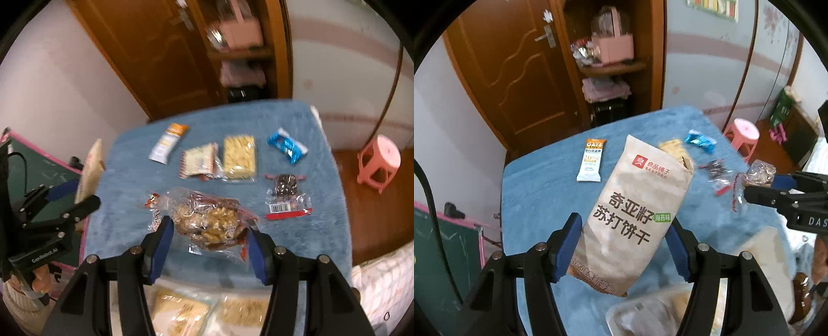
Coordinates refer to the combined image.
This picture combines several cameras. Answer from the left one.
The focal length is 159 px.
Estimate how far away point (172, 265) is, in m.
0.26
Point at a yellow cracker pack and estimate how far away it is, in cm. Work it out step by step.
Location: (239, 157)
Edge pixels: (222, 156), (255, 156)
Size in the image = 255 - 222 = 33 px
True size ≈ 6.3 cm
Distance from the camera = focal length × true size / size in the image = 159 × 6.3 / 33 = 30.4 cm
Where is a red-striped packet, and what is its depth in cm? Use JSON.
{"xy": [199, 161], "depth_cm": 32.7}
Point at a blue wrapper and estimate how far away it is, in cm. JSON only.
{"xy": [287, 146], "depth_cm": 28.4}
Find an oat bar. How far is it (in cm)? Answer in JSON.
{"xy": [168, 144], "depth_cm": 38.8}
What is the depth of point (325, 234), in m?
0.20
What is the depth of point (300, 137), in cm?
30.2
